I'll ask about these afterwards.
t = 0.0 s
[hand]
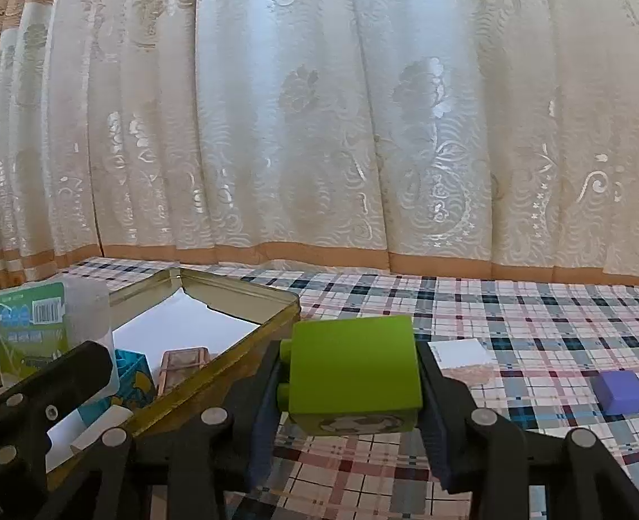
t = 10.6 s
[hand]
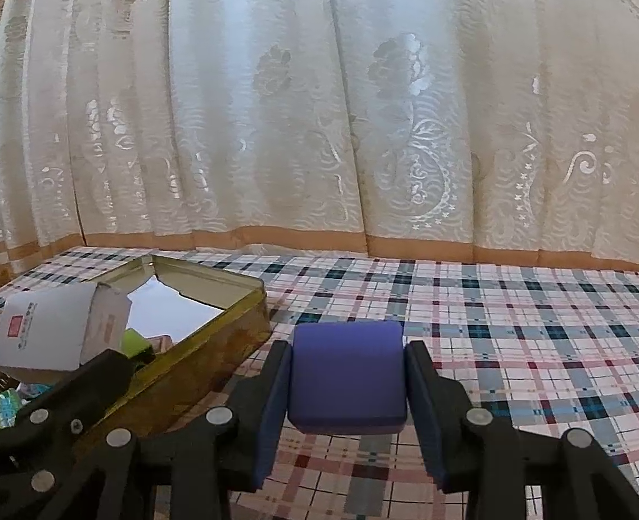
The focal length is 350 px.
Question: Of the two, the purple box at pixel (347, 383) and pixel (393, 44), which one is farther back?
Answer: pixel (393, 44)

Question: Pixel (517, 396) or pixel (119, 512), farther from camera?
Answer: pixel (517, 396)

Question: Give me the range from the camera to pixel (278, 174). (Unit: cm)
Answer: 48.4

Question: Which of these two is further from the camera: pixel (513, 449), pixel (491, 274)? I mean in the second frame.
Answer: pixel (491, 274)

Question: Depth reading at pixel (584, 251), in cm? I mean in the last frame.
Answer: 38.9

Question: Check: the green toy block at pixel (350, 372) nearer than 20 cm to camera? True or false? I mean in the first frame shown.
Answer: True

